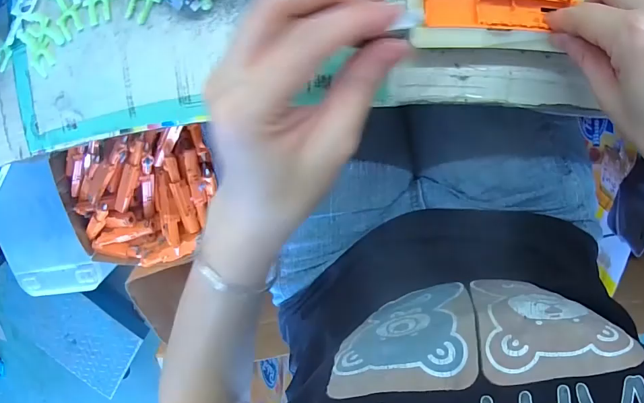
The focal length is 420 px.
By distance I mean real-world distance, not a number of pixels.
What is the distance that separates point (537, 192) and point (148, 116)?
31.1cm

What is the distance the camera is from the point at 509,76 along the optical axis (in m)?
0.220

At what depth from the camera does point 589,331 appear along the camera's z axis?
0.171m

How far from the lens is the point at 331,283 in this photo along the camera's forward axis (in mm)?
357

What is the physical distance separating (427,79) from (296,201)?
0.111m

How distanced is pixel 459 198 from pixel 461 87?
0.150 meters

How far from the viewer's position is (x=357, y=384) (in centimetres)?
19.1

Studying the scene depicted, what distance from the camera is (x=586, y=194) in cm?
33.1

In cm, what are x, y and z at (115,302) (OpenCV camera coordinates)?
(-58.2, 25.2, 101.9)

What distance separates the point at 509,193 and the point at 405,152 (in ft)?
0.376

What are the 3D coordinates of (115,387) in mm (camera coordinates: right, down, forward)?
(-721, 575, 1160)

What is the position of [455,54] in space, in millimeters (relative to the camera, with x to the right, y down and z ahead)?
(73, -86, 219)

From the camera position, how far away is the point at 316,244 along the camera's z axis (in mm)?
367

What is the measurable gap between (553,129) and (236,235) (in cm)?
28.2

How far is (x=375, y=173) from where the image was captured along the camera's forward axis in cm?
35.8

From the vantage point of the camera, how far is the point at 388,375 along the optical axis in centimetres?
18.9

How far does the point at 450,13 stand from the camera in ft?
0.634
